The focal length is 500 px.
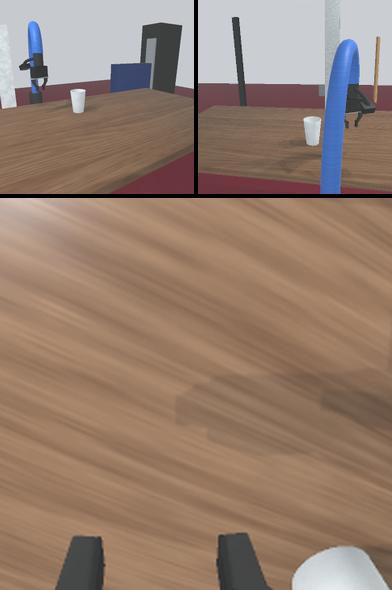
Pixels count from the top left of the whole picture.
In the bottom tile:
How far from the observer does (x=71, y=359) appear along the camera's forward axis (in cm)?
22.6

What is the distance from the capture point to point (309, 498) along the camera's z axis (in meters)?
0.27

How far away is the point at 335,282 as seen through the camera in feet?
0.72

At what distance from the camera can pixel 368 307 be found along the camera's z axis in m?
0.23

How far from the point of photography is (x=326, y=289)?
0.22m

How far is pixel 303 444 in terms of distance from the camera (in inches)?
10.10

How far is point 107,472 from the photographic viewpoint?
0.26m
